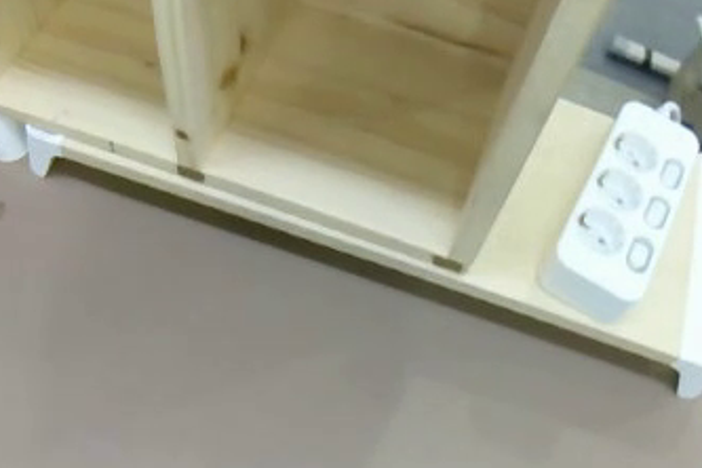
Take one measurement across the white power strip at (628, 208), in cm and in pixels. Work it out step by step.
True size ≈ 6.9 cm
Opposite edges: (585, 187), (670, 229)
Apparent size = √((670 - 585)² + (229 - 187)²) = 95 px
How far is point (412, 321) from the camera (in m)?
0.563
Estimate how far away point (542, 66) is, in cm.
33.5
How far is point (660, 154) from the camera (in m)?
0.559
